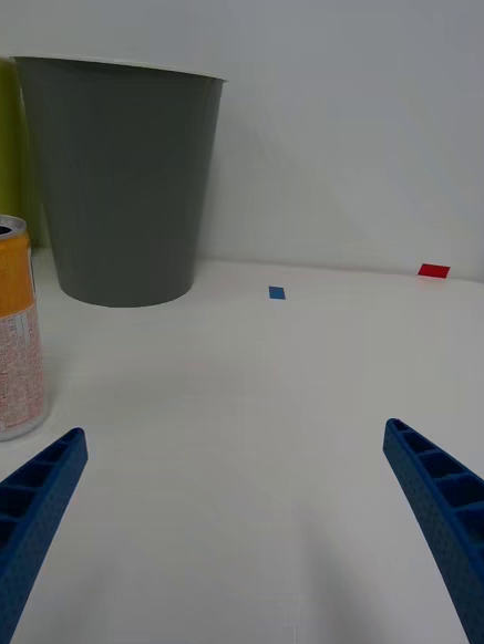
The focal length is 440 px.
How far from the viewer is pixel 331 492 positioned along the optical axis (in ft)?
0.864

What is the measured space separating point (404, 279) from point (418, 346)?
0.217 metres

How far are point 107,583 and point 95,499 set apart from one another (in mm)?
50

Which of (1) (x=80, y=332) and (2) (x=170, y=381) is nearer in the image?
(2) (x=170, y=381)

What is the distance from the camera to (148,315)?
1.469 ft

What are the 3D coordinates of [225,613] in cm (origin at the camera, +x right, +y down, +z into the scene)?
(-0.7, 13.0, 19.4)

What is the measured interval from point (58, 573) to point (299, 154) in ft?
1.706

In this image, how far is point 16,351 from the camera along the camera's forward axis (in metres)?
0.248

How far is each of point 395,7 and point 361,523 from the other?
542 mm

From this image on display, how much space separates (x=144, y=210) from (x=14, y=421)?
22.9 cm

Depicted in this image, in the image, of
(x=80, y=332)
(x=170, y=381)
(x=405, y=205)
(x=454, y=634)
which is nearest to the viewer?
(x=454, y=634)

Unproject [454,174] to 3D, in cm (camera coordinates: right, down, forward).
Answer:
(28.7, -20.0, 58.5)

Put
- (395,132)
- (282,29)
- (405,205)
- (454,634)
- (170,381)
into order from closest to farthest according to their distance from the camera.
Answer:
(454,634) < (170,381) < (282,29) < (395,132) < (405,205)

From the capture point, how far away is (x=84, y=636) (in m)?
0.180

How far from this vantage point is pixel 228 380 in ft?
1.180

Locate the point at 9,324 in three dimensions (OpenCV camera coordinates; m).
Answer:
(-0.130, 0.002, 0.240)

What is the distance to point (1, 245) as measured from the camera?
0.221m

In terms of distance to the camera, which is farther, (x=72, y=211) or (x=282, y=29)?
(x=282, y=29)

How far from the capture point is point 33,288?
0.254 metres

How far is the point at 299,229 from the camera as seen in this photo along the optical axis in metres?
0.614

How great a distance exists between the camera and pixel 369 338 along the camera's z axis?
453mm

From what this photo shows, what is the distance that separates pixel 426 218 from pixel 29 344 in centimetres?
55.1

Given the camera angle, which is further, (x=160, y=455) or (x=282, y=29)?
(x=282, y=29)
